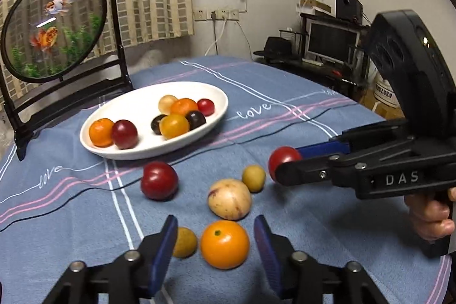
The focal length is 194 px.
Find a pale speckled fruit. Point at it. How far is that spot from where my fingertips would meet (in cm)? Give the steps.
Where the fingertips would meet: at (214, 219), depth ≈ 13.1 cm
Pale speckled fruit: at (229, 198), depth ≈ 16.3 cm
Forward = object depth - fingertip depth = 16.3 - 13.1 = 3.2 cm
Right of the fingertips ≈ 1.3 cm
Down from the fingertips ≈ -1.0 cm
Total distance = sqrt(forward^2 + right^2 + down^2) = sqrt(3.2^2 + 1.3^2 + (-1.0)^2) = 3.6 cm
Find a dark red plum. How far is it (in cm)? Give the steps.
Location: (159, 179)
Edges: (158, 201), (161, 161)
Span in pixels = sqrt((161 - 158)^2 + (201 - 161)^2) = 40 px
True span ≈ 4.0 cm
Distance from the camera = focal length * true span / span in pixels = 194 * 4.0 / 40 = 19.4 cm
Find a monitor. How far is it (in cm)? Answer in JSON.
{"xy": [330, 43], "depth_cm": 103.4}
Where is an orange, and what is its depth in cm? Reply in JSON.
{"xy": [224, 244], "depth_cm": 12.4}
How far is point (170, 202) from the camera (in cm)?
19.3
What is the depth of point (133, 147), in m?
0.257
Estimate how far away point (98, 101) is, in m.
0.444
